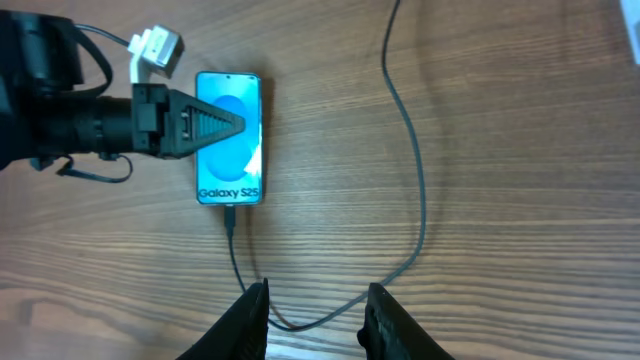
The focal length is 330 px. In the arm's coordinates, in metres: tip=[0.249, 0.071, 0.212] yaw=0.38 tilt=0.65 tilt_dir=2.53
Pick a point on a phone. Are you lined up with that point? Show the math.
Phone: at (230, 159)
Spot straight below the gripper: (410, 240)
Error right in the image ~ -0.187 m
Error up in the image ~ 0.083 m
Image right, in the arm's axes = (cos(yaw), sin(yaw)) = (cos(0.38), sin(0.38)) = (0.929, 0.371)
Image up, in the arm's axes = (-sin(yaw), cos(yaw)) = (-0.371, 0.929)
Move = error right * image right + error up * image up = -0.187 * (0.929, 0.371) + 0.083 * (-0.371, 0.929) = (-0.205, 0.008) m
New position = tip + move = (0.249, 0.071) + (-0.205, 0.008) = (0.044, 0.079) m
Distance to move = sqrt((-0.205)**2 + 0.008**2) = 0.205 m
Lined up (within 0.02 m)? 0.205 >= 0.02, so no
